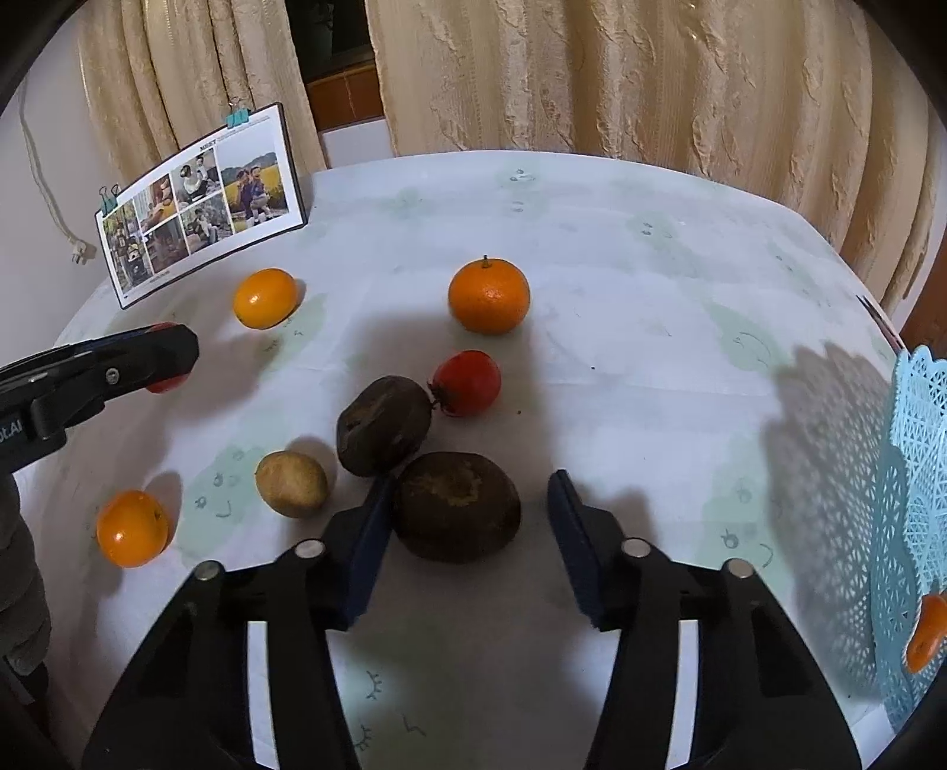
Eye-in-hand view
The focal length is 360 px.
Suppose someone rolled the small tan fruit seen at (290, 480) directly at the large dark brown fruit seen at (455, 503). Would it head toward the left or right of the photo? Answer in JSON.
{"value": "right"}
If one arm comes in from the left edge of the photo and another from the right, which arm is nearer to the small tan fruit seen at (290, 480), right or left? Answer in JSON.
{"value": "left"}
